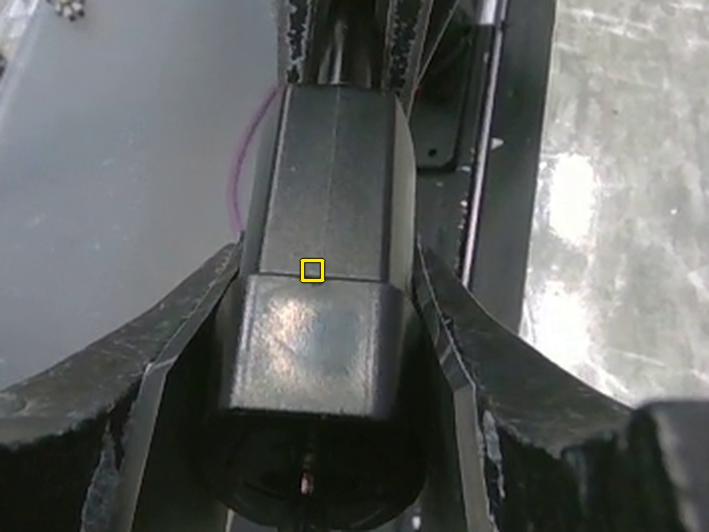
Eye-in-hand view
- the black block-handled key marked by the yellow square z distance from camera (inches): 4.2
